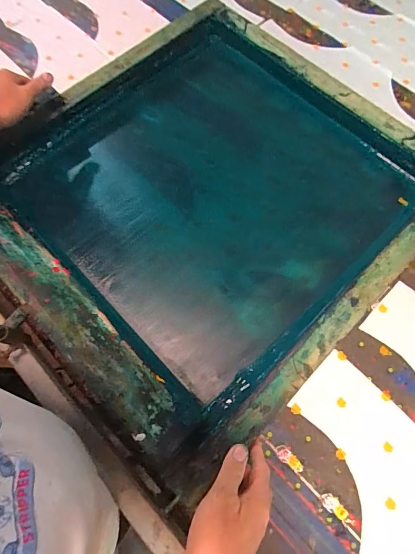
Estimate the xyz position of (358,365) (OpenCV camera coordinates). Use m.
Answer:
(0.217, 0.125, 0.510)

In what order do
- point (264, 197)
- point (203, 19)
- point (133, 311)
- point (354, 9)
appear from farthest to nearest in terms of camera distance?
point (354, 9) > point (203, 19) > point (264, 197) > point (133, 311)

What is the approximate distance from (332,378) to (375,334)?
9.6 cm

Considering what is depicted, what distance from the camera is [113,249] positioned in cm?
58.0

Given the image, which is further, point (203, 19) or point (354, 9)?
point (354, 9)

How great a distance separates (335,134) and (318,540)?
625 millimetres

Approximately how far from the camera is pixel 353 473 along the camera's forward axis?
0.462m

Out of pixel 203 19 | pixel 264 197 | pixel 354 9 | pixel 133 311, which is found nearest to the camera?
pixel 133 311

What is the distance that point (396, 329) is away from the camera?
526 mm

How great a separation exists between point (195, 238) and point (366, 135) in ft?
1.184

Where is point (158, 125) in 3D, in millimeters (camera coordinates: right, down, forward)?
(-96, -296, 676)

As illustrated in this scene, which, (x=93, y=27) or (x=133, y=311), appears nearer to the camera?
(x=133, y=311)

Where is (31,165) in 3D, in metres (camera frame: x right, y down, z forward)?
(-0.309, -0.198, 0.615)

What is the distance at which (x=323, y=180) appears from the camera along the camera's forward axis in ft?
2.070

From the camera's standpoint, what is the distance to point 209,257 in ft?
1.881

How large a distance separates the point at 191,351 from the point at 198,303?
0.247 ft

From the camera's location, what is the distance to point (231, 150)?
652 millimetres

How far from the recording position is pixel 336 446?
1.557 feet

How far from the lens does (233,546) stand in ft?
1.042

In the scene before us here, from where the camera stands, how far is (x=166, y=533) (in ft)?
1.448

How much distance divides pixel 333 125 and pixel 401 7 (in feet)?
1.369

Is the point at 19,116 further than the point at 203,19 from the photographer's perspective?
No

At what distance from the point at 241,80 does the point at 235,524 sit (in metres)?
0.735
